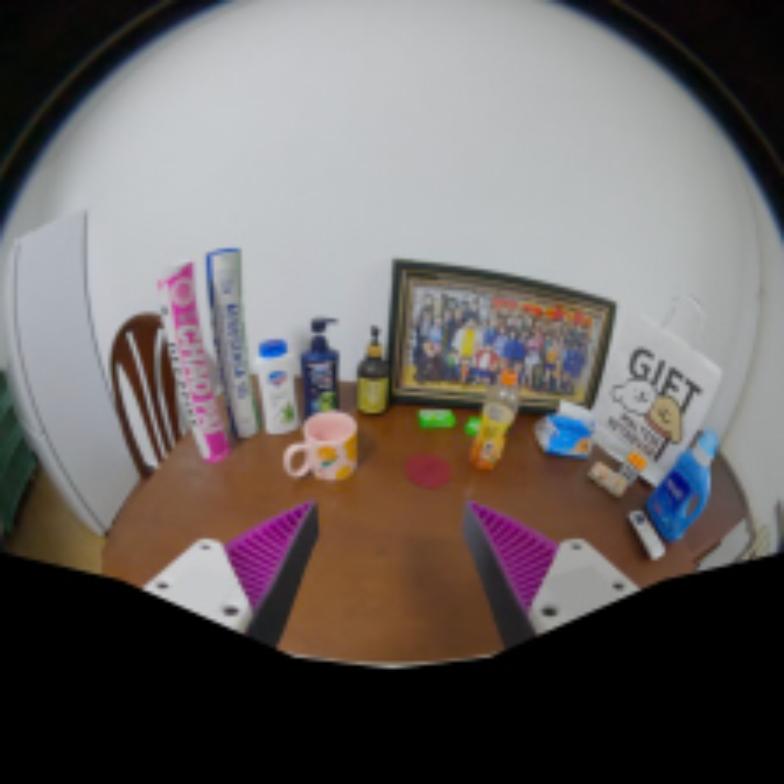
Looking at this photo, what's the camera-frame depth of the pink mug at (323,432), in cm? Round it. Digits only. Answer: 59
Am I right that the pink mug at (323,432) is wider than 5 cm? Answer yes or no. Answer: yes
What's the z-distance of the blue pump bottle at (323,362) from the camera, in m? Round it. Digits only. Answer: 0.61
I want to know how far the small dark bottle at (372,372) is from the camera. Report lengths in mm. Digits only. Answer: 678
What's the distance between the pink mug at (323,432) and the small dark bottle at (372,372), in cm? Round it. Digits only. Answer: 18
